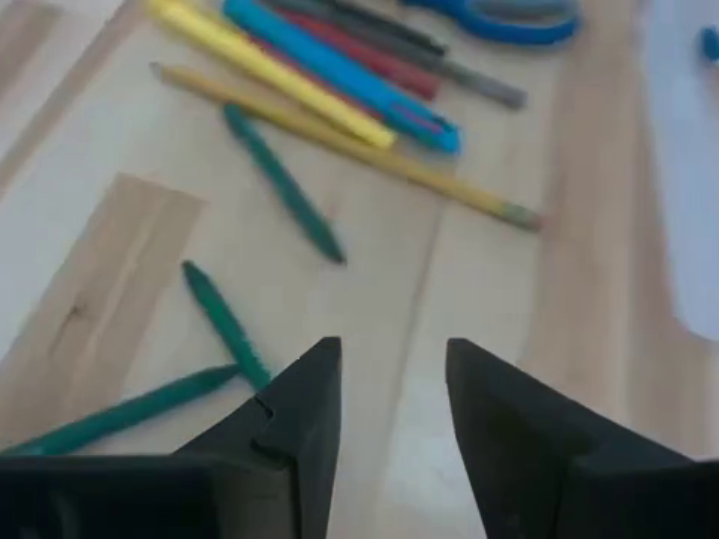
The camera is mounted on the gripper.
the orange pencil at [715, 45] L/R of the jaws = Right.
the blue pen at [409, 117] lateral side relative to the gripper = Right.
fingertip plane to the orange pencil at [715, 45] = 8 in.
distance from fingertips to the teal crayon at [309, 217] = 4 in.
the blue pen at [409, 117] axial distance ahead of gripper = 5 in.
